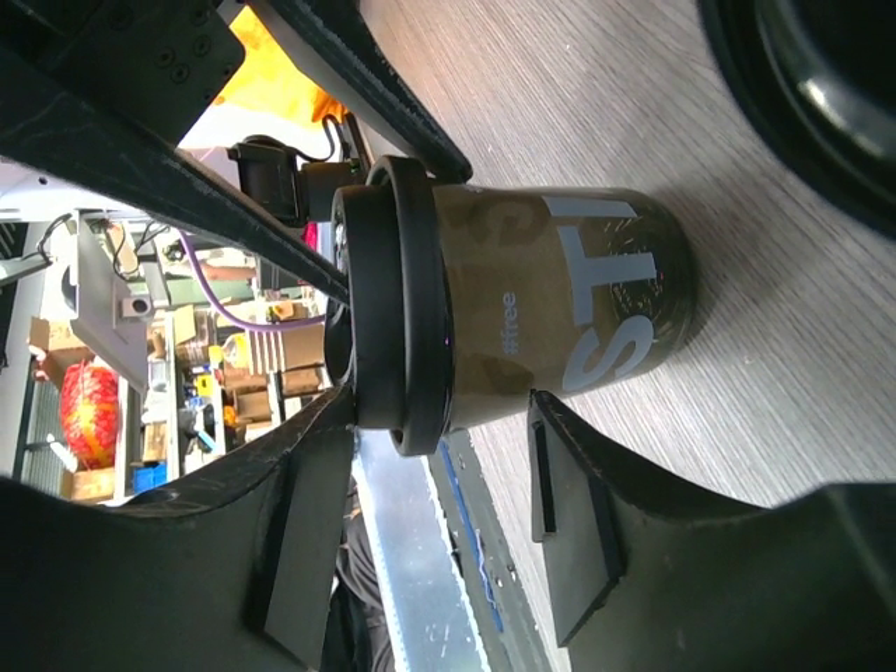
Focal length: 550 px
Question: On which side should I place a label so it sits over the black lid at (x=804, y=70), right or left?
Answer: right

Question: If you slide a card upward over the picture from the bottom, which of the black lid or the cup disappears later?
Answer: the black lid

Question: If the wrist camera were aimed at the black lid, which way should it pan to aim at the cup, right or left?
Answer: left

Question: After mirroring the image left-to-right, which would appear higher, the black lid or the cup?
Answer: the black lid

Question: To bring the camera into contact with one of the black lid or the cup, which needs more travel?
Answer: the cup

